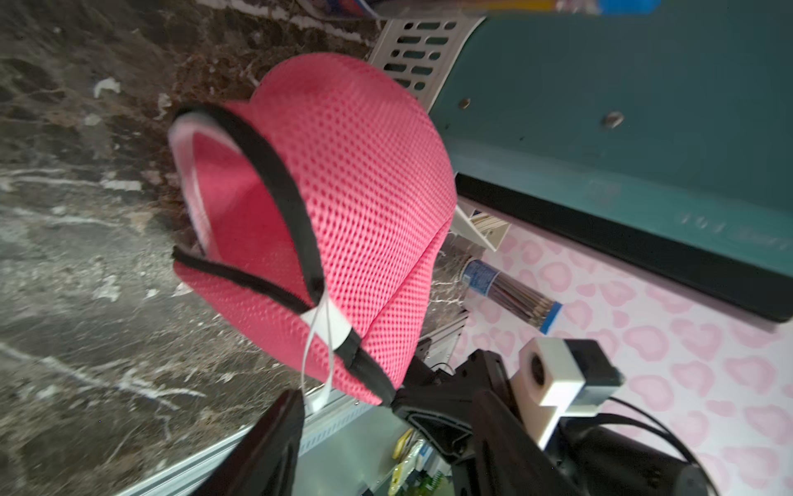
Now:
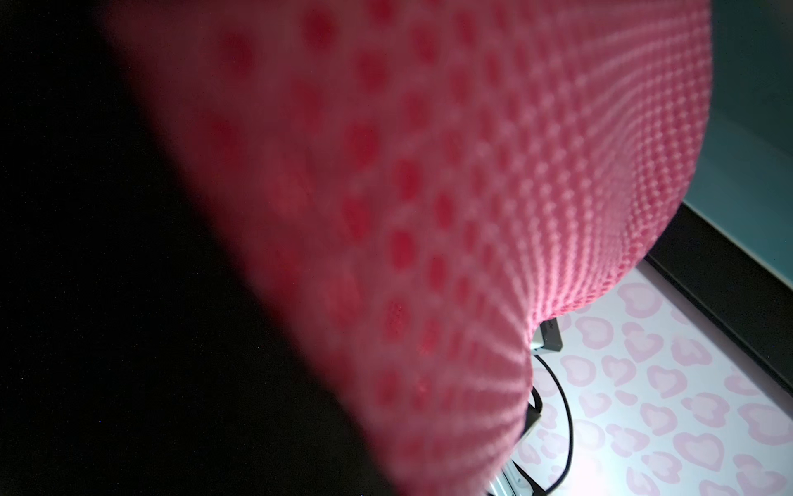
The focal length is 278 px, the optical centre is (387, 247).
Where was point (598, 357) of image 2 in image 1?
[663, 367]
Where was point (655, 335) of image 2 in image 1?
[706, 323]
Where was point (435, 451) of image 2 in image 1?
moved
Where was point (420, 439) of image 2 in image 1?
moved
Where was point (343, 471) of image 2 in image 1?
moved
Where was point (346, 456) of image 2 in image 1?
moved
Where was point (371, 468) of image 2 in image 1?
moved
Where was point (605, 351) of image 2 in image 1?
[666, 357]
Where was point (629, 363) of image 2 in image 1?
[698, 362]
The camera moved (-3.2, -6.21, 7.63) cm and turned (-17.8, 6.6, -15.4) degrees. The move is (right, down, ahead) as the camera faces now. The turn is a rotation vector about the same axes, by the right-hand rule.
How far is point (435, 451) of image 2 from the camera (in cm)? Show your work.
Match in image 1: it moved, so can't triangulate
Depth: about 5.1 cm
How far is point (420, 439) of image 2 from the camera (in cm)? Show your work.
Match in image 1: it moved, so can't triangulate
Depth: about 4.9 cm
